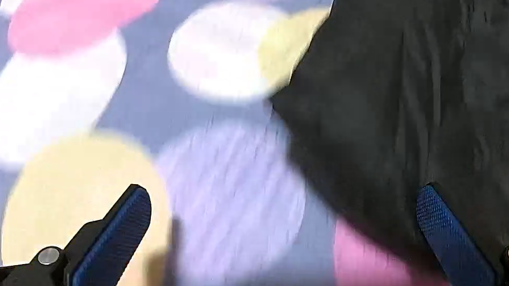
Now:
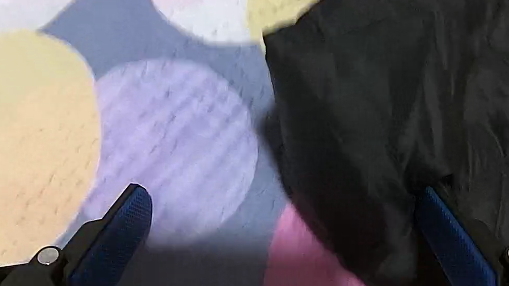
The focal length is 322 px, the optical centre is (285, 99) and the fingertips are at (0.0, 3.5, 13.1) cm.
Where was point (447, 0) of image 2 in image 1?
[417, 9]
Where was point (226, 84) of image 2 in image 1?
[262, 130]
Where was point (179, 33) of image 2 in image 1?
[210, 101]
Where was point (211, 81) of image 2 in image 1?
[249, 133]
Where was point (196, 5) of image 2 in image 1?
[218, 72]
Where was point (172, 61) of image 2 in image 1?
[212, 125]
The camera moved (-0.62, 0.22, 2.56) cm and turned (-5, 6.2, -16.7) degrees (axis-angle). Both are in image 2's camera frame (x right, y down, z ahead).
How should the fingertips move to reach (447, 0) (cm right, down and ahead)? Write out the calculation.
Same point in image 1: (417, 9)
Lens distortion: too large to triangulate
Depth ≈ 14.9 cm
Right of the camera ≈ 8.6 cm
Down from the camera ≈ -5.2 cm
Offset = (right, down, depth) − fingertips = (8.6, -5.2, 14.9) − (0.0, 3.5, 13.1) = (8.6, -8.7, 1.8) cm
Between the fingers? no
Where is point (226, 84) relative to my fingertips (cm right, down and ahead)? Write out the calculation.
Same point in image 1: (262, 130)
Lens distortion: small
Corrected for the turn = (262, 130) rotated by (5, -6.2, 16.7) degrees = (223, 89)
Parallax in y = 89 − 84 = 5 px, too small to triangulate
Depth ≈ 13.9 cm
Right of the camera = (x − centre x) × depth ÷ focal length = (226 − 285) × 13.9 ÷ 322 = -2.5 cm
Down from the camera = (y − centre y) × depth ÷ focal length = (84 − 99) × 13.9 ÷ 322 = -0.6 cm
Offset = (right, down, depth) − fingertips = (-2.5, -0.6, 13.9) − (0.0, 3.5, 13.1) = (-2.5, -4.1, 0.8) cm
Between the fingers? no
